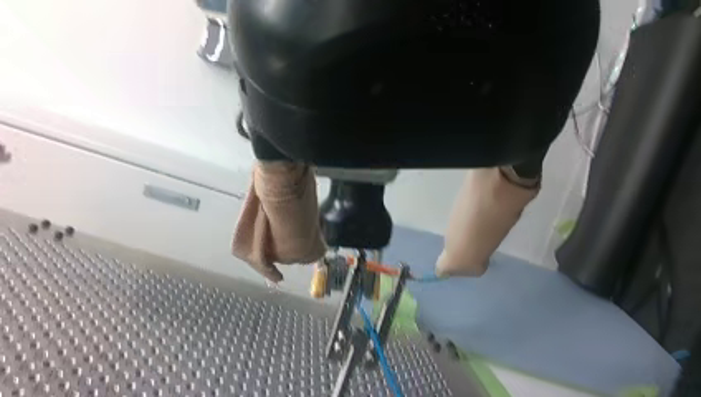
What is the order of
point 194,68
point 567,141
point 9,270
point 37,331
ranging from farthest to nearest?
point 567,141
point 194,68
point 9,270
point 37,331

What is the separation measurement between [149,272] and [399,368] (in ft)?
1.037

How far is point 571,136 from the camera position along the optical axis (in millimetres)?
1396

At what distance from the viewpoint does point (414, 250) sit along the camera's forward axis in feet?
3.470

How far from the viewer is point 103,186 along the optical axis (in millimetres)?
1073

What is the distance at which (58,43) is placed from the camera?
121.8cm

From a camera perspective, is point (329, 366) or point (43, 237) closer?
point (329, 366)

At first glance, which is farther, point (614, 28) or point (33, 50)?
point (614, 28)

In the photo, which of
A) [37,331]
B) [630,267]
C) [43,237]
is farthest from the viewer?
[630,267]

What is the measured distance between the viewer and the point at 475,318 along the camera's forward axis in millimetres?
868

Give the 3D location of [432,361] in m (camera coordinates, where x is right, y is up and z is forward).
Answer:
(0.095, -0.183, 0.626)

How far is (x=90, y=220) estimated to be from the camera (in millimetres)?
1076

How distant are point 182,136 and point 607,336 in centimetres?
107.5

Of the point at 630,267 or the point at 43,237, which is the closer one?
the point at 43,237

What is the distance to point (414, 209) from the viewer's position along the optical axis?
1376mm

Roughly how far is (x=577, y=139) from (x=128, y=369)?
4.338 ft

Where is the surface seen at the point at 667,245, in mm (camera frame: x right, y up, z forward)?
(678, -69, 1101)

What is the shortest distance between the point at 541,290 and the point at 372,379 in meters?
0.687

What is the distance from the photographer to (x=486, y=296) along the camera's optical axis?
96.5 centimetres

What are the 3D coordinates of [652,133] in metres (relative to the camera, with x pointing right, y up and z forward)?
(0.651, 0.178, 1.110)

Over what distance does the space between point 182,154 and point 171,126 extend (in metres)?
0.077

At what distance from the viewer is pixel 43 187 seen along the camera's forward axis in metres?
1.048

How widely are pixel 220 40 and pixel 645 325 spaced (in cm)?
118.1
